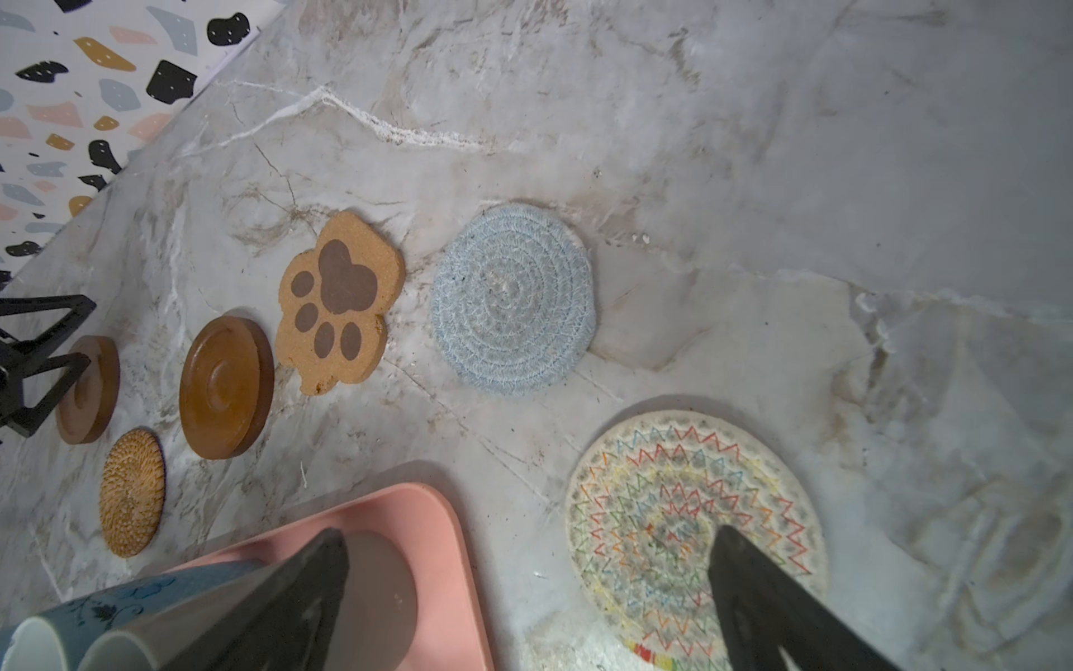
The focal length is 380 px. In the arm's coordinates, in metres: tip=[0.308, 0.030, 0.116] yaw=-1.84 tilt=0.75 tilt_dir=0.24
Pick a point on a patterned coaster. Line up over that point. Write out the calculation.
Patterned coaster: at (668, 494)
Where the gripper would land: (613, 480)
Gap right in the image ≈ 0.025 m
Gap up in the image ≈ -0.004 m
Image right, in the arm's axes = (cos(yaw), sin(yaw)) = (cos(-1.84), sin(-1.84)) = (-0.266, -0.964)
Image up, in the arm's axes = (-sin(yaw), cos(yaw)) = (0.964, -0.266)
Move = gap right × image right + gap up × image up = 0.025 × (-0.266, -0.964) + (-0.004) × (0.964, -0.266) = (-0.011, -0.023) m
Goal = tip + move = (0.308, 0.030) + (-0.011, -0.023) = (0.297, 0.007) m
Distance to move = √((-0.011)² + (-0.023)²) = 0.025 m
Lined up before the move (within 0.02 m)? 0.025 ≥ 0.02, so no
